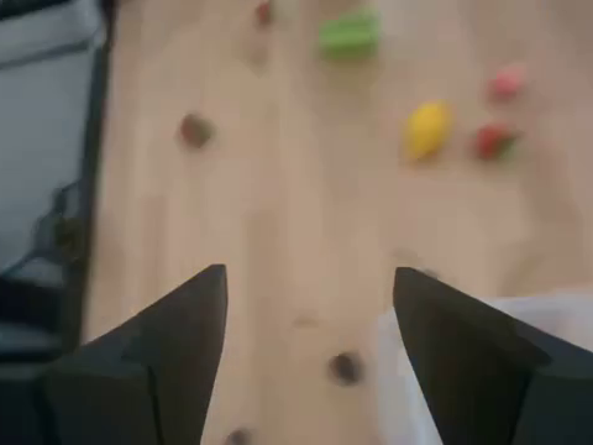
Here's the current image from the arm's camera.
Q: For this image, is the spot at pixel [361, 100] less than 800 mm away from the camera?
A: Yes.
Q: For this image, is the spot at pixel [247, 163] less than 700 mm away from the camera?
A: Yes.
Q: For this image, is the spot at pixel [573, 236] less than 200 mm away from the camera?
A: No.
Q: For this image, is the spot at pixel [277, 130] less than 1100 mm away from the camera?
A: Yes.
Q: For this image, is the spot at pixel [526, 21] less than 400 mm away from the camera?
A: No.
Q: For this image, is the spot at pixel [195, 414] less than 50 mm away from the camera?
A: No.
